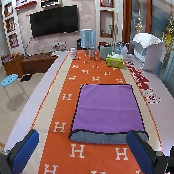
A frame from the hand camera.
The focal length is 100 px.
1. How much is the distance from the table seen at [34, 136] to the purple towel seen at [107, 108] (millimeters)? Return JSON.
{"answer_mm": 387}
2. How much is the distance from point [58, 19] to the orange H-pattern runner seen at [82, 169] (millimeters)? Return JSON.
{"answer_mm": 2471}
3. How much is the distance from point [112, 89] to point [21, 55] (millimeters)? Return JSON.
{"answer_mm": 2513}
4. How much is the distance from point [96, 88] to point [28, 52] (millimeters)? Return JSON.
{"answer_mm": 2568}
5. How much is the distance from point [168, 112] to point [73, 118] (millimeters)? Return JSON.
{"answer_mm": 489}
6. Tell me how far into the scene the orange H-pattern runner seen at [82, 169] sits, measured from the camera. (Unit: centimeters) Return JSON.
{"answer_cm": 24.1}
